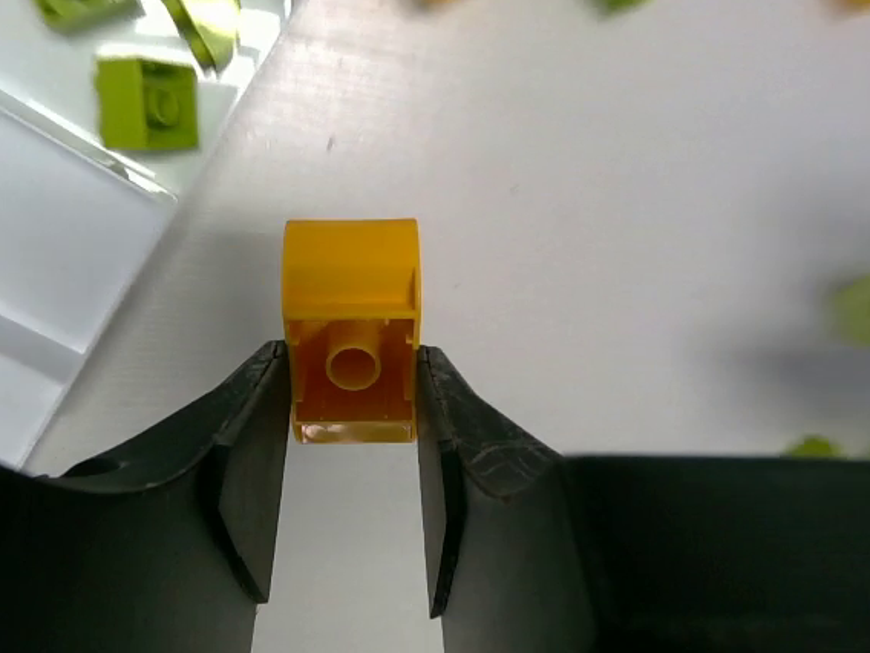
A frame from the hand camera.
Align with the green brick at (147, 97): left or right?
Left
quick check: the tray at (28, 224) left or right of the tool tip
Left
How far away is the orange lego at (351, 273) from the hand's fingertips, in inches?
1.0 inches
What forward advance puts the fingertips level with the green brick at (147, 97), in inches?
4.2 inches
How far ahead of the fingertips is the tray, measured along the gripper's pointing direction, in inches?
3.6 inches
